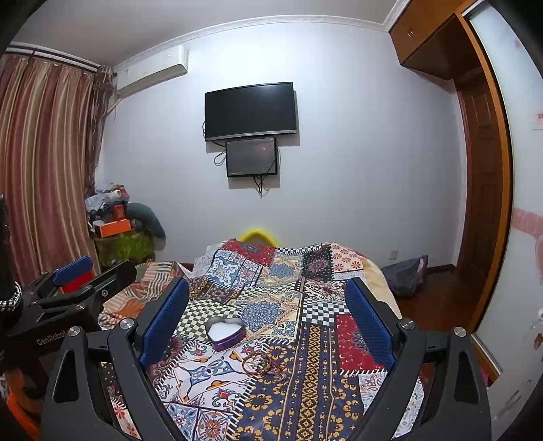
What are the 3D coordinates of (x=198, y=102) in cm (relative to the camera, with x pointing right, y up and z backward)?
(-58.3, 107.2, -156.4)

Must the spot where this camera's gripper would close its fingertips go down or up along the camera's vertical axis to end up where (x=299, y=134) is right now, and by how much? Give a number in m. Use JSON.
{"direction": "up", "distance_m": 0.745}

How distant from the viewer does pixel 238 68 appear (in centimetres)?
145.2

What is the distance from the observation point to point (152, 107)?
5.306ft

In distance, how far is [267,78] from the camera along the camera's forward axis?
1451 mm

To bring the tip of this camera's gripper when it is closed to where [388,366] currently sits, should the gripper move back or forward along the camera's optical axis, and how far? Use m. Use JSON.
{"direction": "back", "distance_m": 0.067}

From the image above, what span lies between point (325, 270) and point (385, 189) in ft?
3.640

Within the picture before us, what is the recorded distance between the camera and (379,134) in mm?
1436

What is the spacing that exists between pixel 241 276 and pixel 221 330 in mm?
366

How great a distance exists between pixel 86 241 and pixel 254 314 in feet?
5.990

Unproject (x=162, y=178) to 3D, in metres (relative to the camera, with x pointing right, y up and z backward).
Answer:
(-0.950, 0.418, -1.755)

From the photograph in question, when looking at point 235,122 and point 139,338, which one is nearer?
point 139,338

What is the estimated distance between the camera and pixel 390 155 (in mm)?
1461

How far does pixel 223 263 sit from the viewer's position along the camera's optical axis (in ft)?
2.848

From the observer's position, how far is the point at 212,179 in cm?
170.4

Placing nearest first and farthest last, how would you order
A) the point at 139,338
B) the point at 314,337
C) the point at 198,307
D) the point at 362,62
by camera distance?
the point at 139,338 < the point at 314,337 < the point at 198,307 < the point at 362,62

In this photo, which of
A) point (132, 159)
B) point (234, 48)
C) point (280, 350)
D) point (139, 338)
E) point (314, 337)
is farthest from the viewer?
point (132, 159)

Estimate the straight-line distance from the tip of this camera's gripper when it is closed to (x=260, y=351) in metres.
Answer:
0.330

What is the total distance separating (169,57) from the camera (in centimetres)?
134.9

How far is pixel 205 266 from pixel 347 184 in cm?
125.8

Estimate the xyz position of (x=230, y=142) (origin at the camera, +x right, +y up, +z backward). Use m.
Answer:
(-0.271, 0.640, -1.550)

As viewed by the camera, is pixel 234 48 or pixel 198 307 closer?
pixel 198 307

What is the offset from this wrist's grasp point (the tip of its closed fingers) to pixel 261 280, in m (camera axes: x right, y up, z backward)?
(-0.013, -0.193, -0.711)

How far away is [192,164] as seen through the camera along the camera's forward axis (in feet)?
5.559

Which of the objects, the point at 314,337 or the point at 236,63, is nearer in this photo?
the point at 314,337

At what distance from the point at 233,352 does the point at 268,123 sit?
1519 mm

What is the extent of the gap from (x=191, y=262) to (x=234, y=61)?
1914mm
